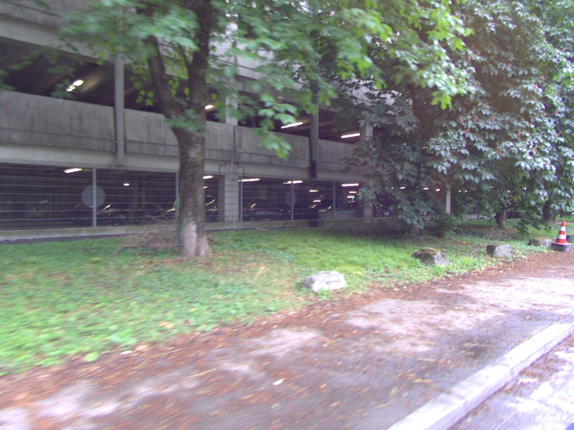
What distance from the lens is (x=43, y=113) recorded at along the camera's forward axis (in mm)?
9750

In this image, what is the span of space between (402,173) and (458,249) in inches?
119

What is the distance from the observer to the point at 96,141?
10629 millimetres

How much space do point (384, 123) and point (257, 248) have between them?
485cm

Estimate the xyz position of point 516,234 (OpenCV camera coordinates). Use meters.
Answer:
(8.58, 0.72, 16.48)

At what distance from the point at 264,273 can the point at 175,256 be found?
179cm

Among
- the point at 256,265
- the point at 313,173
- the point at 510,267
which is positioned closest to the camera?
the point at 256,265

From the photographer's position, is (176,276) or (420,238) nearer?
(176,276)

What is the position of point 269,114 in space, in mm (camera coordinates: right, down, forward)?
(-195, -1062, 4575)

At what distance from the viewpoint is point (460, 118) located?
10.0 metres

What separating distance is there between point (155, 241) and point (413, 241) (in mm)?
7115

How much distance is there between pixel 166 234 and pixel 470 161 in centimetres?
699

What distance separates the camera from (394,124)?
11.2 metres

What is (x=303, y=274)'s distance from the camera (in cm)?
727

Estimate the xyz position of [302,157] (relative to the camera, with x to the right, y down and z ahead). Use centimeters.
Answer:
(55, -214, 1610)

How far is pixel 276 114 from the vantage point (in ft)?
14.7

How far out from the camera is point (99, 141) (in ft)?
35.0

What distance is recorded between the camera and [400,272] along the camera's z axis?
8.14 metres

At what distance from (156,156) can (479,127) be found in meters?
8.52

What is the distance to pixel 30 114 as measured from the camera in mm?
9570

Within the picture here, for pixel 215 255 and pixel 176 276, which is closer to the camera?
pixel 176 276

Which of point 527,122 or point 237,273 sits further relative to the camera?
point 527,122

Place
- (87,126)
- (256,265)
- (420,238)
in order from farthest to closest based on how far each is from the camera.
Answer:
1. (420,238)
2. (87,126)
3. (256,265)
